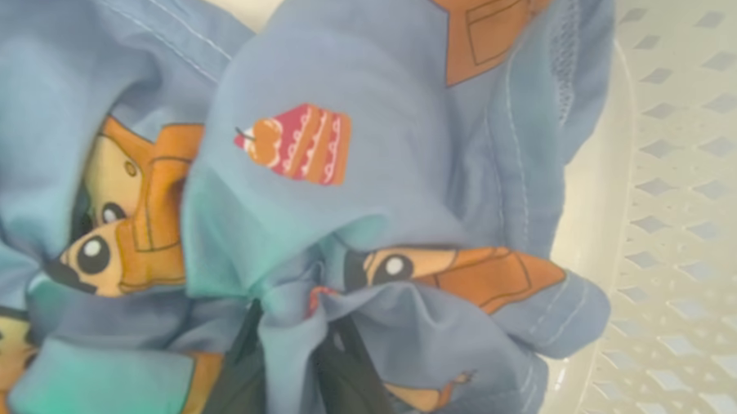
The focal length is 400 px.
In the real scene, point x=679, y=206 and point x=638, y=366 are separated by 5 centimeters, point to point.
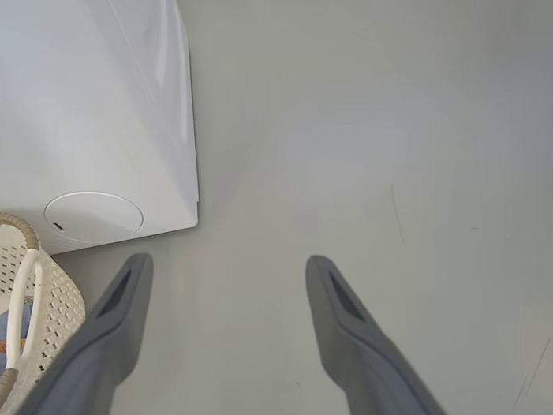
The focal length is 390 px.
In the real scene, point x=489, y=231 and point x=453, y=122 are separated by 15 centimeters, point to point.
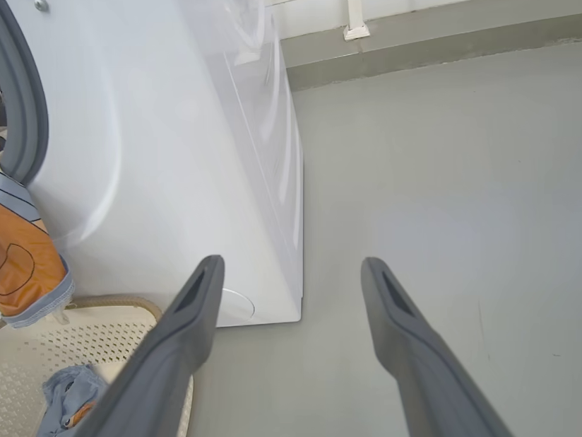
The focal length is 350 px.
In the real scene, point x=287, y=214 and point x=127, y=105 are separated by 23 centimeters, point to point.
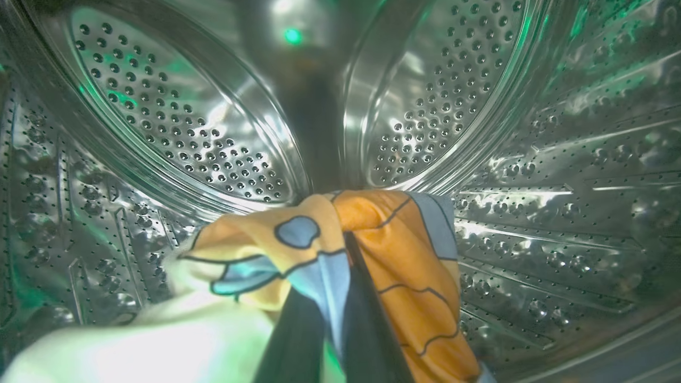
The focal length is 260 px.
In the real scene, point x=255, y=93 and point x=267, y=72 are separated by 3 centimeters, point to point.
